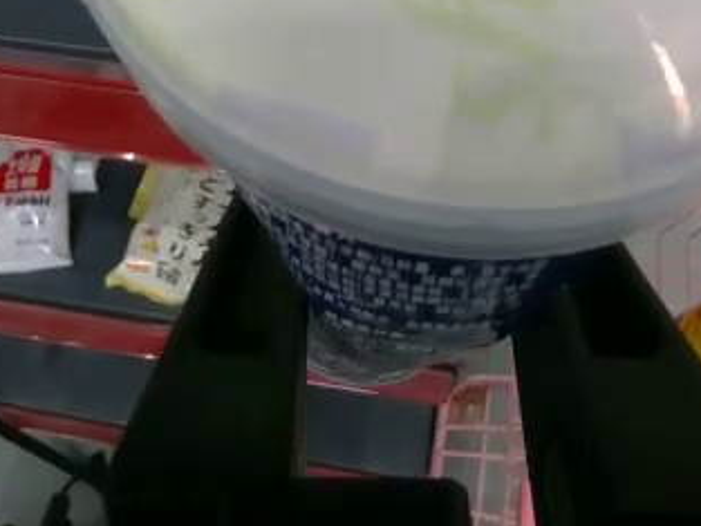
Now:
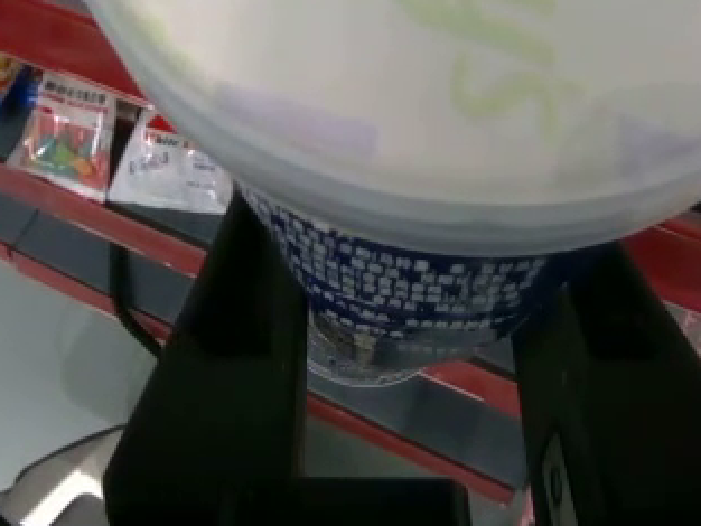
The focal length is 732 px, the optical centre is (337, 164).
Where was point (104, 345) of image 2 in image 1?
out of view
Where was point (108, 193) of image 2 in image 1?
out of view
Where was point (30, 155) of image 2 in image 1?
out of view
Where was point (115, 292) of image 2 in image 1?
out of view
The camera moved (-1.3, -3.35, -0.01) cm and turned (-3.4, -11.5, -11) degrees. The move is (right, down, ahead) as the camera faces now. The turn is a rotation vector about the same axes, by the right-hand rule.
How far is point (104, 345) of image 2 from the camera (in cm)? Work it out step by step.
Match in image 1: out of view, so can't triangulate
Estimated depth ~ 120.9 cm
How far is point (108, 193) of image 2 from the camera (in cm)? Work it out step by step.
Match in image 1: out of view, so can't triangulate
Estimated depth ~ 78.0 cm
